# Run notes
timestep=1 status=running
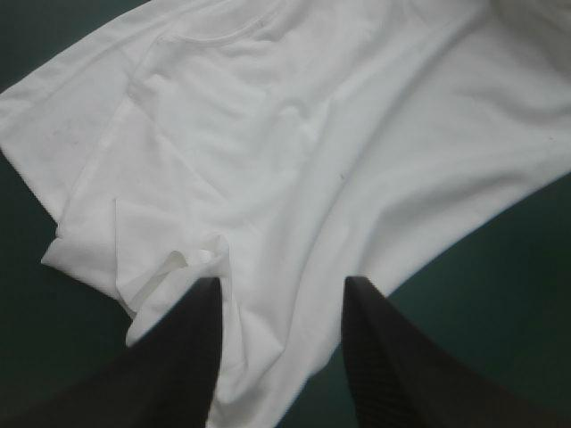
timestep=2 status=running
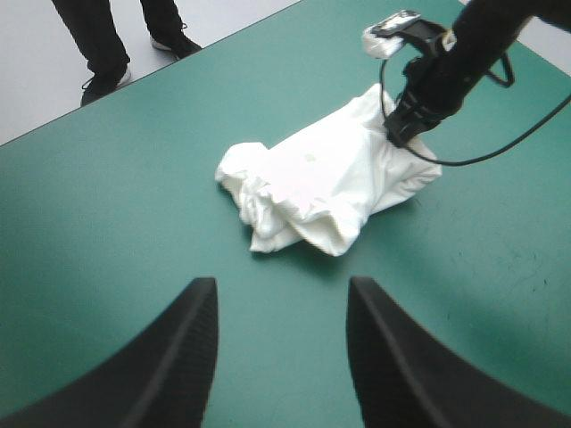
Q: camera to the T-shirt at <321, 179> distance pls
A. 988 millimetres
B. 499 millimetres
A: B
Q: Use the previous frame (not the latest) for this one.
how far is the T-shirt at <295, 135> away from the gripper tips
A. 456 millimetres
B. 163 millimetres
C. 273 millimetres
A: C
